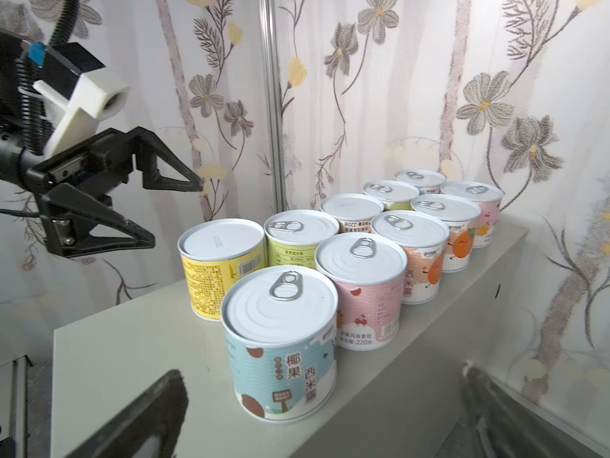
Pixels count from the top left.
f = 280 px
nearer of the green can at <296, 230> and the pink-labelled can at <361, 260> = the pink-labelled can
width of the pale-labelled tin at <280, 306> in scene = 6 cm
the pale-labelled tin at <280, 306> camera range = 18 cm
